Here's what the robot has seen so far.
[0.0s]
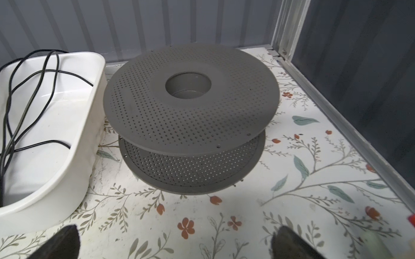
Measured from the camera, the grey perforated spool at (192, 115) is 20.6 cm away.
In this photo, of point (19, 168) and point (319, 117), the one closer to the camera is point (19, 168).
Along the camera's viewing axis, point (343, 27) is 34.7 cm out.
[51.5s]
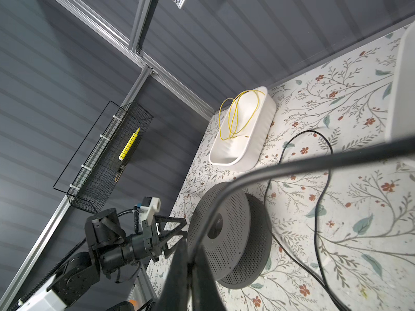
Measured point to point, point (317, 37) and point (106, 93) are 72.8 cm apart.
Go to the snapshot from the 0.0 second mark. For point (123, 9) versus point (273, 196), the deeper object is point (123, 9).
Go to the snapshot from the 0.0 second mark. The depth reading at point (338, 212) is 21.6 cm.
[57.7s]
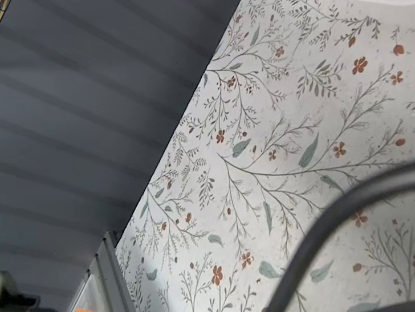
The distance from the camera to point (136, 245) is 58.9 cm.
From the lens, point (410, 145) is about 28.0 cm away.
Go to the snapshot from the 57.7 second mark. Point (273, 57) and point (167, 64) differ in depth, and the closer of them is point (273, 57).
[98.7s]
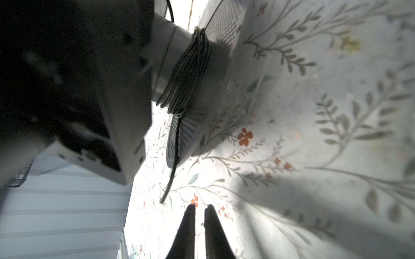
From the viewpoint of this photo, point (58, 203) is 47.8 cm away.
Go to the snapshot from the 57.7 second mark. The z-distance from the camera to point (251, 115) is 46.1 cm.
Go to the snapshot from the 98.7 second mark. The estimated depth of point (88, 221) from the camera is 51.2 cm.
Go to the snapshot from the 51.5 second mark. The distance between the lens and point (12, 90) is 52.1 cm.
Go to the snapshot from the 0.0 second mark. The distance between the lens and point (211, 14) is 41.6 cm.
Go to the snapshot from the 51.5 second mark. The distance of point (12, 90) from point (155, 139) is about 50.9 cm.
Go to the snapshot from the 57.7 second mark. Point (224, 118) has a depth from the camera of 50.9 cm.
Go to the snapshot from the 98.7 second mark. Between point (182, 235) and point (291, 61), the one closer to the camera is point (182, 235).
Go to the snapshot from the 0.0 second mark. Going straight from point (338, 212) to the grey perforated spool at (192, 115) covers 16.4 cm.
